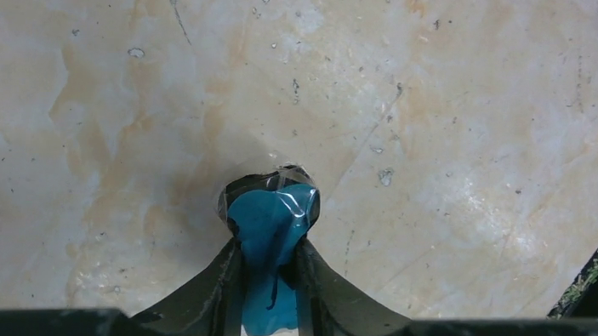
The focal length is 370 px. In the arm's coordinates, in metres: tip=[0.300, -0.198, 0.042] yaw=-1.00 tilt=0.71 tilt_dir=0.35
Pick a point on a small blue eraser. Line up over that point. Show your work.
Small blue eraser: pixel (270, 219)
Spot straight below the gripper: (269, 248)
Error right in the image: about -0.004 m
Error up in the image: about 0.017 m
Image right, in the arm's axes = (cos(yaw), sin(yaw)) = (cos(-1.00), sin(-1.00)) = (0.540, -0.841)
Image up, in the arm's axes = (-sin(yaw), cos(yaw)) = (0.841, 0.540)
Move = error right * image right + error up * image up = -0.004 * (0.540, -0.841) + 0.017 * (0.841, 0.540) = (0.012, 0.013) m
Target = tip + move = (0.300, -0.198) + (0.012, 0.013) = (0.312, -0.185) m
Distance to move = sqrt(0.012^2 + 0.013^2) = 0.018 m
Lined up already (within 0.02 m)? 0.018 < 0.02, so yes
